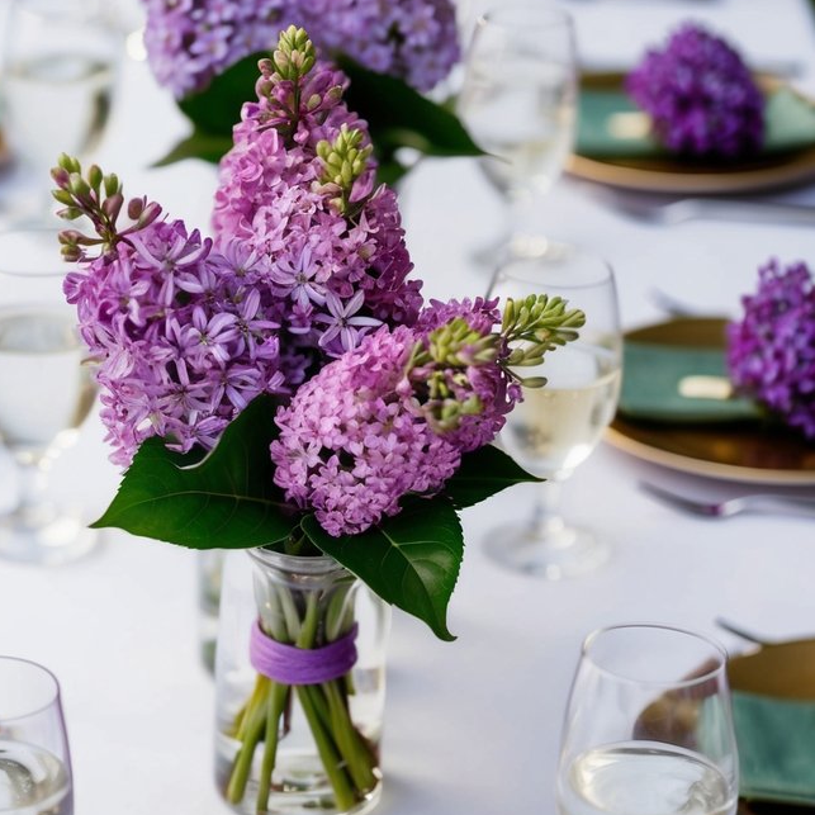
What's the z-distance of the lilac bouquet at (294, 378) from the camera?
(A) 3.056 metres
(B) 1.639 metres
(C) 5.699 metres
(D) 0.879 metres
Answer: B
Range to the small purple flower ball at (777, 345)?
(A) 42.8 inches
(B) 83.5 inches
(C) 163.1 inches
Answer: B
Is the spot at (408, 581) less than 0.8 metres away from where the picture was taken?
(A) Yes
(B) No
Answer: B
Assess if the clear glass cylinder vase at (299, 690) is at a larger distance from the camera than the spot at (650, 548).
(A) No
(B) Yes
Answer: A
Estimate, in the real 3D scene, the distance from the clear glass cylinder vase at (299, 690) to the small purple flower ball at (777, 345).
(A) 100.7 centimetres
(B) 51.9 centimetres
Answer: B
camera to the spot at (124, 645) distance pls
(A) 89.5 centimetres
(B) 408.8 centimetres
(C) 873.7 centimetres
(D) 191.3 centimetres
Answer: D
